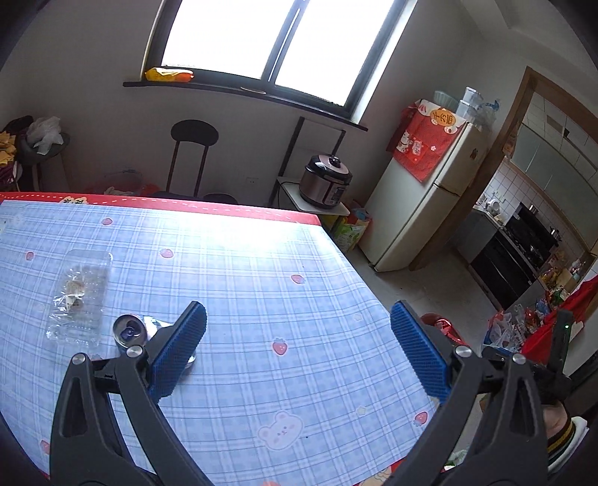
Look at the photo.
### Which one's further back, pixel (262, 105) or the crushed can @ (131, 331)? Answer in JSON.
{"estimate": "pixel (262, 105)"}

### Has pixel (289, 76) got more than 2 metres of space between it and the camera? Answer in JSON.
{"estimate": false}

